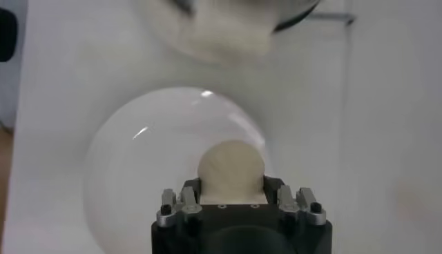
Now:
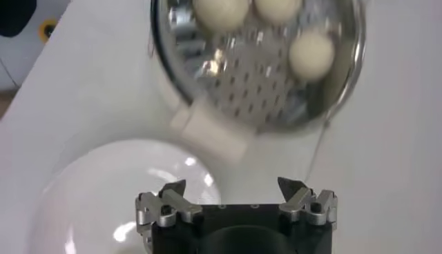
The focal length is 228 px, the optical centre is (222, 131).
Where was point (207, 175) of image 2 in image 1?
[239, 113]
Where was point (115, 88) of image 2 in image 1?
[113, 50]
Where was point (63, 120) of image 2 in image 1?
[74, 97]
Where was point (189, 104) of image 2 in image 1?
[189, 14]
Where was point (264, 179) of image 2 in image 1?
[299, 102]
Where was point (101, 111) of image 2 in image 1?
[107, 77]
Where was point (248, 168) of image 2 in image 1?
[278, 95]
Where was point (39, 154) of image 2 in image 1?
[64, 137]
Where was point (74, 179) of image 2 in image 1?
[106, 151]
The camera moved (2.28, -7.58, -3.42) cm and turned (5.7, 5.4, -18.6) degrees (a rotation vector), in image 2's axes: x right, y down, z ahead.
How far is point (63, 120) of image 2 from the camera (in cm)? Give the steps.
Same point in image 1: (74, 97)
Lens distortion: small
Corrected for the turn = (74, 97) rotated by (-5.7, -5.4, 18.6) degrees = (62, 67)
Disparity in y = 67 - 120 = -53 px
Pixels from centre = 67 - 131 = -64 px
Depth = (focal length · move down - pixels from centre · move ahead) / disparity = (228 · (-7.58) - (-64) · (-3.42)) / (-53) = (-1728.24 - 218.88) / (-53) = -1947.12 / (-53) = 36.7 cm
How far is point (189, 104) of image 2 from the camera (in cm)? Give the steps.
Same point in image 1: (189, 14)
Lens distortion: small
Corrected for the turn = (189, 14) rotated by (-5.7, -5.4, 18.6) degrees = (204, 32)
Disparity in y = 32 - 104 = -72 px
Pixels from centre = 32 - 131 = -99 px
Depth = (focal length · move down - pixels from centre · move ahead) / disparity = (228 · (-7.58) - (-99) · (-3.42)) / (-72) = (-1728.24 - 338.58) / (-72) = -2066.82 / (-72) = 28.7 cm
